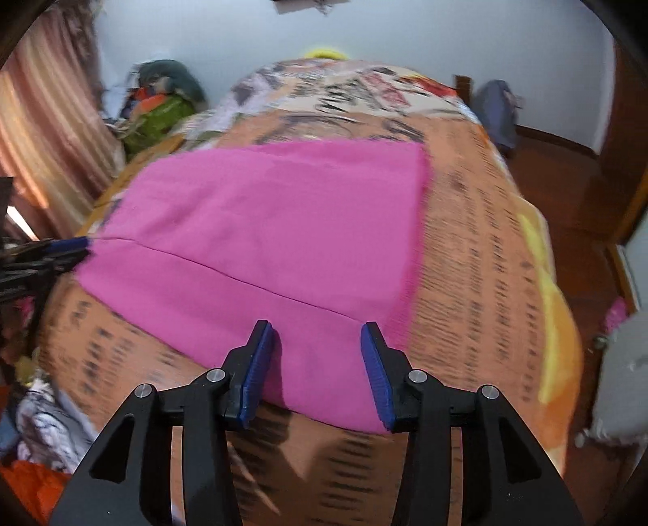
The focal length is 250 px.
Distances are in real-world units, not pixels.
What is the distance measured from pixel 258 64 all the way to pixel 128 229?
1.619 metres

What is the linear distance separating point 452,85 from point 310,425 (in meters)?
1.719

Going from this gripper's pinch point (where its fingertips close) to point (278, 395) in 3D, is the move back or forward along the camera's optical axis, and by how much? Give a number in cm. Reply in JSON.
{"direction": "back", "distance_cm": 2.3}

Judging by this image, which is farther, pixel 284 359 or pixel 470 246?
pixel 470 246

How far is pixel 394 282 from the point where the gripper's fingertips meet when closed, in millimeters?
57

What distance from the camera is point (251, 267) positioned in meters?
0.147

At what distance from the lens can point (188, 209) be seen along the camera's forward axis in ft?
0.594

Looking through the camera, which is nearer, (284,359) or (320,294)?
(284,359)

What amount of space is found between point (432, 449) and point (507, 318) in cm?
13.6

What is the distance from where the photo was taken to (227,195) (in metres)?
0.190

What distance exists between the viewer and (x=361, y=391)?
4.18 inches

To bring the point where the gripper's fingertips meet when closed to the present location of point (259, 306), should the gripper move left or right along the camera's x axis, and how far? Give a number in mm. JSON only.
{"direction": "left", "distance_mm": 31}

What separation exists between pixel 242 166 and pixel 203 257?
114mm

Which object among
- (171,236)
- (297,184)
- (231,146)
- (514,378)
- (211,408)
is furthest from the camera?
(231,146)

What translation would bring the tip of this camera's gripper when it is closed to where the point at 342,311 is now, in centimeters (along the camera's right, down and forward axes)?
(1.3, -1.3, 0.4)

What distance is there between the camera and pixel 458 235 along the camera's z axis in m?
0.173

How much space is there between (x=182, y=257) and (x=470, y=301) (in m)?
0.192

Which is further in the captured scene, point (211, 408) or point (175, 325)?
point (175, 325)

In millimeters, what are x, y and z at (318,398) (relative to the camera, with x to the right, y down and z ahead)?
(1, 61, 106)

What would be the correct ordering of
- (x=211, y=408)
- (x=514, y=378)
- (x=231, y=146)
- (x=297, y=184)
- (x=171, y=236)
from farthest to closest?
1. (x=231, y=146)
2. (x=297, y=184)
3. (x=171, y=236)
4. (x=514, y=378)
5. (x=211, y=408)

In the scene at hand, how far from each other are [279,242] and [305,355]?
0.255ft

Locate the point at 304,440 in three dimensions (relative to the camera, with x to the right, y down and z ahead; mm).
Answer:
(-5, 77, 92)

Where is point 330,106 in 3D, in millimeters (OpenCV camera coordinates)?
(25, -295, 386)

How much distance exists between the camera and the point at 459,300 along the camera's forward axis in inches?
5.76

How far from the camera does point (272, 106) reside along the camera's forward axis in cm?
40.9

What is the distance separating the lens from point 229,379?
7.3cm

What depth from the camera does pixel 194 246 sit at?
0.495 ft
